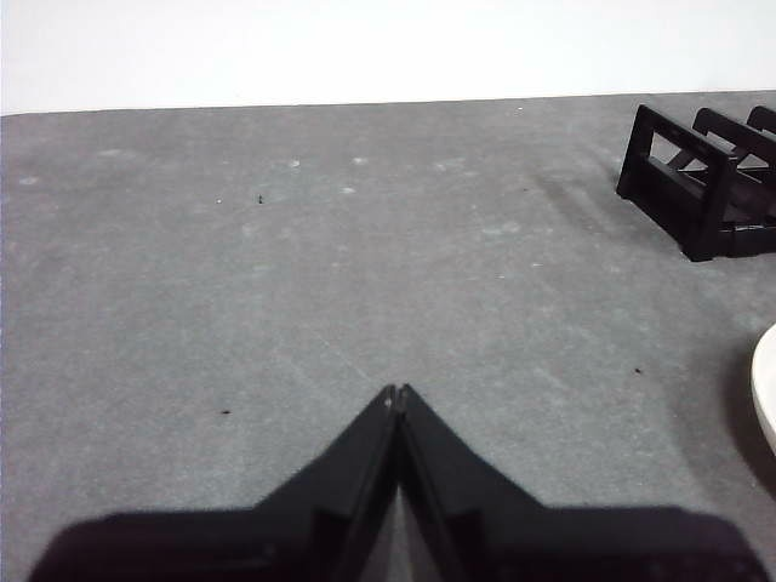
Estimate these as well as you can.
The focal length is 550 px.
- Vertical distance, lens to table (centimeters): 21
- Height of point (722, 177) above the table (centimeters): 6
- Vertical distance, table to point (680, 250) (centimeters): 0
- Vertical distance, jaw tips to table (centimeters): 11
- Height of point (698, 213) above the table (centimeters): 3
